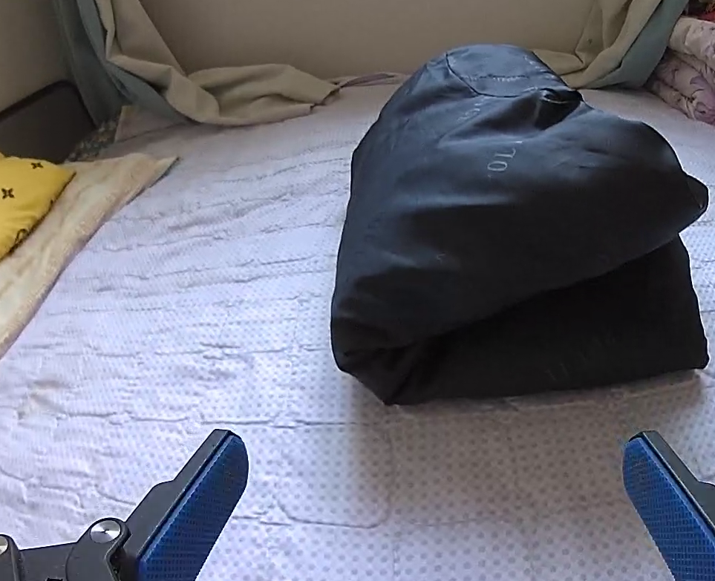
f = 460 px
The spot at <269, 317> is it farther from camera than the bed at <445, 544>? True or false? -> true
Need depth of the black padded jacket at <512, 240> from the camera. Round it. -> 22 cm
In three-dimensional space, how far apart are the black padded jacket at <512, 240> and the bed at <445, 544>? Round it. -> 17 cm
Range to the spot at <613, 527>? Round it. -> 19 cm
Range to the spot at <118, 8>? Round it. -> 79 cm
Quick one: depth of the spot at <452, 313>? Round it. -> 24 cm
